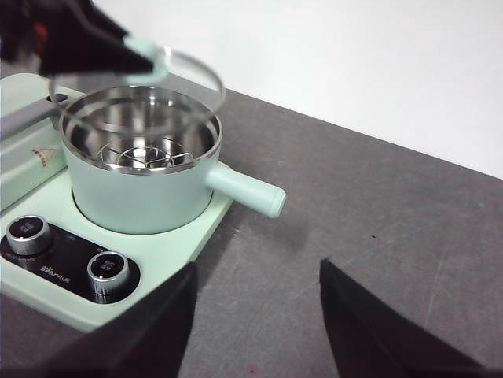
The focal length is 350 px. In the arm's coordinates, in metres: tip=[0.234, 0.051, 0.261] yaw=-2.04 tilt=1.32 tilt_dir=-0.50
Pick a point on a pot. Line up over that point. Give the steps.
Pot: pixel (142, 181)
Going straight down, the gripper lands: below the image
Error right in the image: about -0.091 m
Error up in the image: about 0.179 m
Image right, in the arm's axes = (cos(yaw), sin(yaw)) = (cos(-2.04), sin(-2.04)) = (-0.452, -0.892)
Image up, in the arm's axes = (-sin(yaw), cos(yaw)) = (0.892, -0.452)
Move = error right * image right + error up * image up = -0.091 * (-0.452, -0.892) + 0.179 * (0.892, -0.452) = (0.201, 0.000) m
Target = tip + move = (0.234, 0.051) + (0.201, 0.000) = (0.435, 0.051) m
Distance to move = sqrt(0.201^2 + 0.000^2) = 0.201 m
Already lined up (within 0.02 m)? 0.201 >= 0.02, so no
